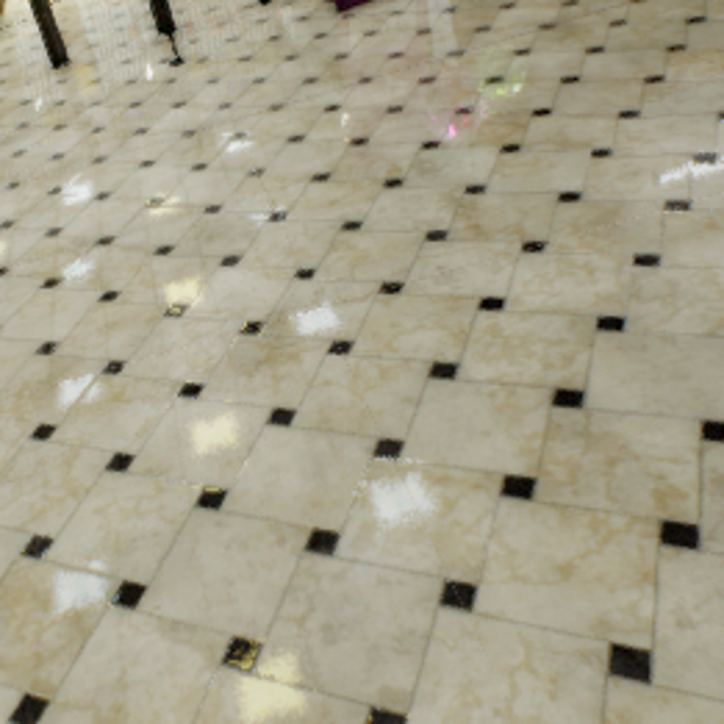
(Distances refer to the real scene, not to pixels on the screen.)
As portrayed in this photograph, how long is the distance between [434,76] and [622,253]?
8.04 feet

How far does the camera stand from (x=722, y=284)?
362cm

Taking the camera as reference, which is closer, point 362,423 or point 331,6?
point 362,423

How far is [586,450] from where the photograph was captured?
3.04 meters

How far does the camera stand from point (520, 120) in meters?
5.04

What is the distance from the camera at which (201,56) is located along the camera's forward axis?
715 cm

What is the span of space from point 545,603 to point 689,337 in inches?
49.3

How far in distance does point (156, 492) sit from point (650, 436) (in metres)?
1.61

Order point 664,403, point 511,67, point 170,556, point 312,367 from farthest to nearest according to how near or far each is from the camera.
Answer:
point 511,67
point 312,367
point 664,403
point 170,556

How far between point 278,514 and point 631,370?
130cm

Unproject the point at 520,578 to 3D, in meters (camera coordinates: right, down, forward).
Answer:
(0.40, 0.58, 2.69)

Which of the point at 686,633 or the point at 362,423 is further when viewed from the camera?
the point at 362,423

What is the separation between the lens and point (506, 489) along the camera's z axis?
9.68ft

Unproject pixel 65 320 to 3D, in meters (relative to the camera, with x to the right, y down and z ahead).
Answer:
(-1.45, -0.20, 4.14)

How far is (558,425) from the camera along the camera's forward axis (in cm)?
314

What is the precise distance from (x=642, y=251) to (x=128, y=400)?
2159 millimetres

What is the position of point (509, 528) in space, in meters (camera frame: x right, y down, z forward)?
(0.40, 0.47, 2.83)

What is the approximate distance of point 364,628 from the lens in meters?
2.61

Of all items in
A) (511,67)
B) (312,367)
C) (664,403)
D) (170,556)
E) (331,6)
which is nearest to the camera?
(170,556)

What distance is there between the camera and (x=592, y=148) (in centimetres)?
464

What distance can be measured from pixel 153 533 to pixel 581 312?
180cm

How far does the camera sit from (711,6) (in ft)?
19.2

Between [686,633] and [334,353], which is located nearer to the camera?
[686,633]
